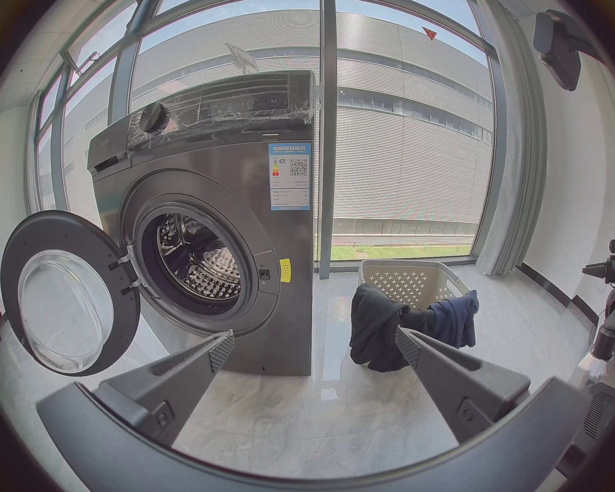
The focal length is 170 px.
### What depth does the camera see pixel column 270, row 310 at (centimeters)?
Roughly 39.0 centimetres from the viewpoint.

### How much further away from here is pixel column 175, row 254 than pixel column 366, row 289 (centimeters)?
About 10.7 centimetres.

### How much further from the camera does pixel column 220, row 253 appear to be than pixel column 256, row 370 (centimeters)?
Around 12.3 centimetres, I think.

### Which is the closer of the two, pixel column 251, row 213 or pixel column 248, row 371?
Pixel column 251, row 213 sits closer.

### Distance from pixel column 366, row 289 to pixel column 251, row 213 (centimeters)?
About 35.8 centimetres.

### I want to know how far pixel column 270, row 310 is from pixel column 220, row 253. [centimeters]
Roughly 37.8 centimetres in a straight line.

